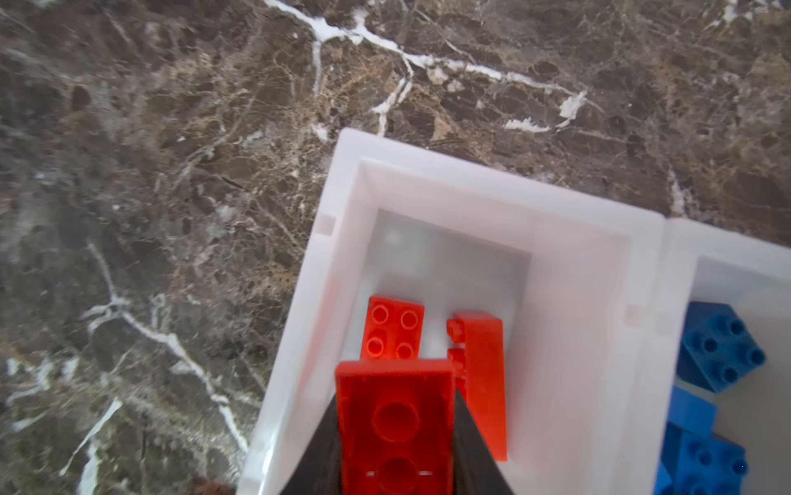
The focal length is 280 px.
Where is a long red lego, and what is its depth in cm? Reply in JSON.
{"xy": [394, 396], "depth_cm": 7.3}
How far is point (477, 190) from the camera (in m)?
0.100
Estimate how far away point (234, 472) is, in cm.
17.2
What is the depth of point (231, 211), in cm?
18.4
